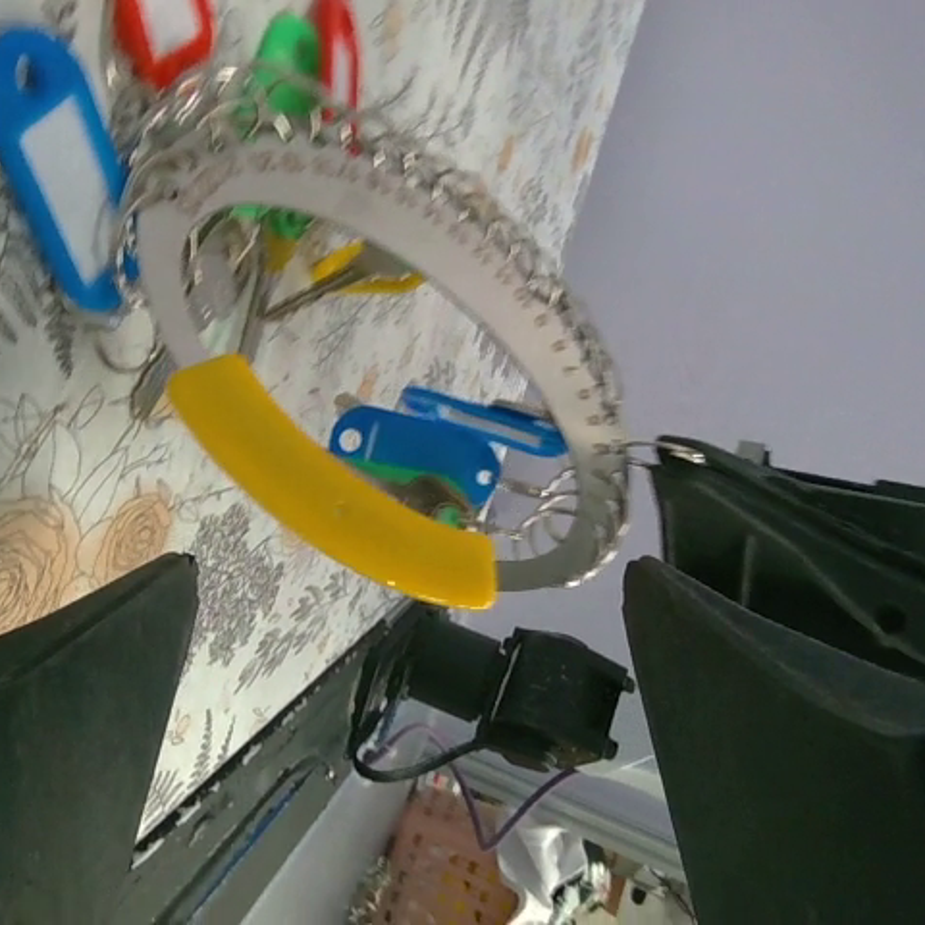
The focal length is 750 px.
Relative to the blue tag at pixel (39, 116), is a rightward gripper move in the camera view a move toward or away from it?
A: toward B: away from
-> B
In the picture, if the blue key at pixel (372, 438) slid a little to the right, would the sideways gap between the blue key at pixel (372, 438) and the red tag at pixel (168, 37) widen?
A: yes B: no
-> A
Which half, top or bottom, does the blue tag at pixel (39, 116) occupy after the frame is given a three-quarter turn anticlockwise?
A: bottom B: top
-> B
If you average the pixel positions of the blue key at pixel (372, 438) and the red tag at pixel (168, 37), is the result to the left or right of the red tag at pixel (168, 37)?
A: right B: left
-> A
